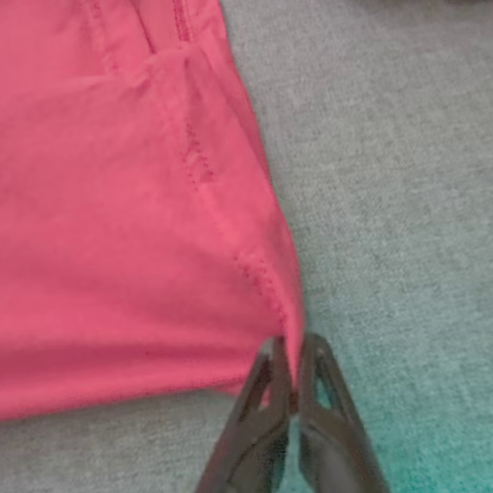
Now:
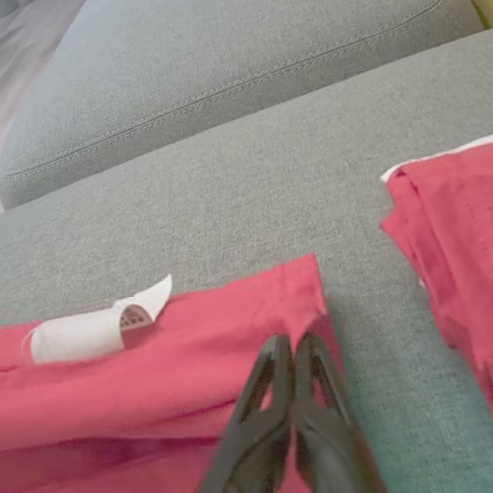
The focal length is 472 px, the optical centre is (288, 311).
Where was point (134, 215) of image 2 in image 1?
out of view
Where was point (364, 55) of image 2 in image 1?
out of view
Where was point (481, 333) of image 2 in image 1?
out of view
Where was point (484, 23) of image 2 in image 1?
out of view
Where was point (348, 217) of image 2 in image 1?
out of view
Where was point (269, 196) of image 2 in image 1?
out of view
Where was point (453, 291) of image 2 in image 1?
out of view
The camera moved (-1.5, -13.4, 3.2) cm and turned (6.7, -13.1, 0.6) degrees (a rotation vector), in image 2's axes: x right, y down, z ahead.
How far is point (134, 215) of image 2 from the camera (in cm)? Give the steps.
Match in image 1: out of view, so can't triangulate
Depth by eye: about 27.2 cm
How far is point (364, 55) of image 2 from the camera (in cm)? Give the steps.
Match in image 1: out of view, so can't triangulate
Depth by eye: about 42.5 cm
